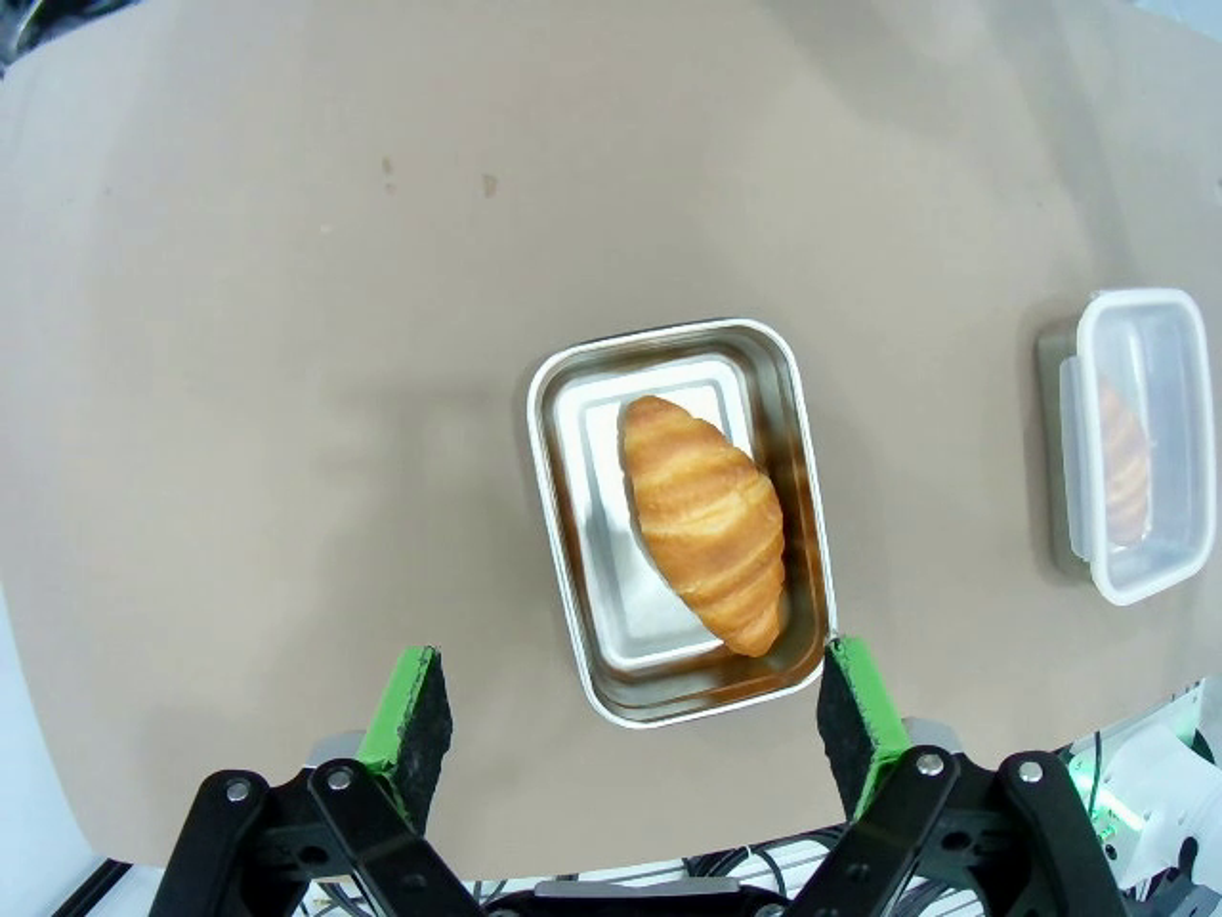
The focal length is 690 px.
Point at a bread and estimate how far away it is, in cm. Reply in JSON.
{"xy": [707, 505], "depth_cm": 32.1}
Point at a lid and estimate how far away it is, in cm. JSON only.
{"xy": [1135, 386], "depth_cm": 38.7}
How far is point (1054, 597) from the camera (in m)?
0.40
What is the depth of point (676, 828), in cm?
38.5
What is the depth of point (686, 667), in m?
0.37
